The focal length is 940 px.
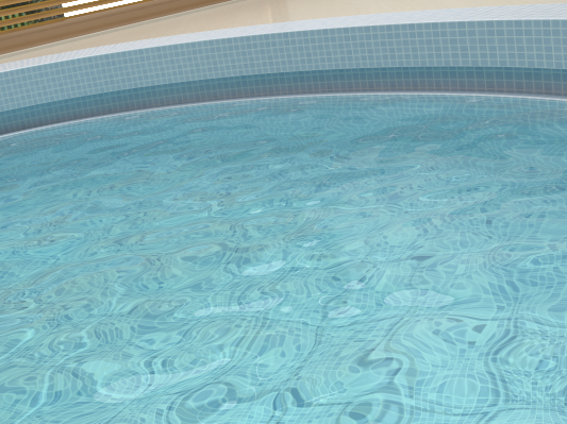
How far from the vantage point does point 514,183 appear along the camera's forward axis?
289 cm

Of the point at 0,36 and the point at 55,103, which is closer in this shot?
the point at 55,103

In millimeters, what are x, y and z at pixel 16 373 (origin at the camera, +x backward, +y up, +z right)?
(-2153, -365, -604)

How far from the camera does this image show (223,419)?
1.82 m

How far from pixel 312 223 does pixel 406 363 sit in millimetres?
966

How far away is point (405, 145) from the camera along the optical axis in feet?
11.5

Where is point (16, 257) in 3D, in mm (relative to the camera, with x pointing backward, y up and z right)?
(-2952, -142, -832)

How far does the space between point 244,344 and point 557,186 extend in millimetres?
1195

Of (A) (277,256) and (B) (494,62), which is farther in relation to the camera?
(B) (494,62)

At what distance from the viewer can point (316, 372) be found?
1937 mm

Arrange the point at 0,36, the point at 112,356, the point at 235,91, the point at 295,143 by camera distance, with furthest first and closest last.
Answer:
1. the point at 0,36
2. the point at 235,91
3. the point at 295,143
4. the point at 112,356

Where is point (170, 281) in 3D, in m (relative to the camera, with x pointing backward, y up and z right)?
(-2.55, -0.19, -0.30)

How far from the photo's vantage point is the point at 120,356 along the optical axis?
2.15 metres

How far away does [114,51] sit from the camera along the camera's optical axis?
4.87 meters

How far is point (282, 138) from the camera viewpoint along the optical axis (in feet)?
12.8

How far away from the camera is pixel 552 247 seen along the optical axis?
2369mm

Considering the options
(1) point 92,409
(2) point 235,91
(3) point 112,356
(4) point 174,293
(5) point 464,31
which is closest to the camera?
(1) point 92,409

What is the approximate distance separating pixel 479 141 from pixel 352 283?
1.26 metres

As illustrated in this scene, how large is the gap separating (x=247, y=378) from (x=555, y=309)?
677mm

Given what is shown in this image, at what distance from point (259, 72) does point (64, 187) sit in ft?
4.64

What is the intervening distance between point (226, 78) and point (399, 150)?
67.0 inches

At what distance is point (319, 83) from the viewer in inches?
186

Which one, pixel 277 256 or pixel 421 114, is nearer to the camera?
pixel 277 256
